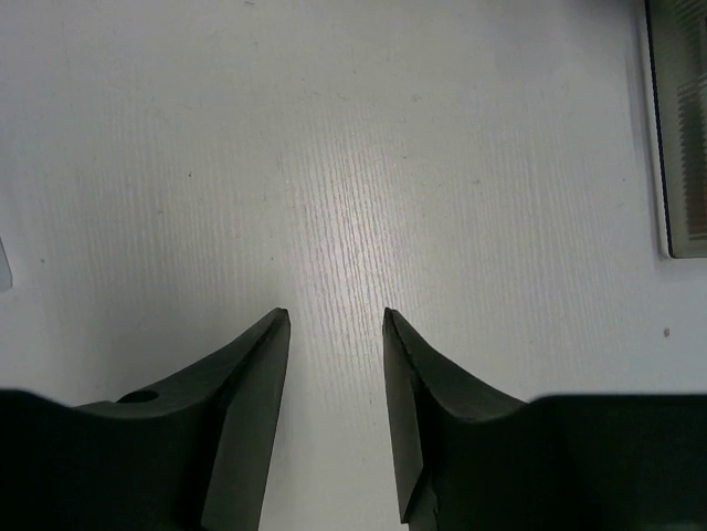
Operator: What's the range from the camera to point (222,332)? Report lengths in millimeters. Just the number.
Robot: 262
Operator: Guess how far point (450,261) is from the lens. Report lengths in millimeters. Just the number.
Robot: 292
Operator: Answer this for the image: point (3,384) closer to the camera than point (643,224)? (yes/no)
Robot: Yes
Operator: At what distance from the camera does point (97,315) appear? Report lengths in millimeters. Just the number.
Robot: 249
